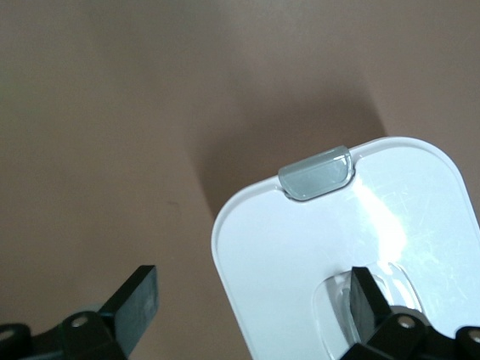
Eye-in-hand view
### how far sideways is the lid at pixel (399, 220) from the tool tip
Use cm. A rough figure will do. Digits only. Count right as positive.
12

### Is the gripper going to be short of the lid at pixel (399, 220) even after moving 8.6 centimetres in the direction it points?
yep

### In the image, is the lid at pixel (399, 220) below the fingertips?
nope

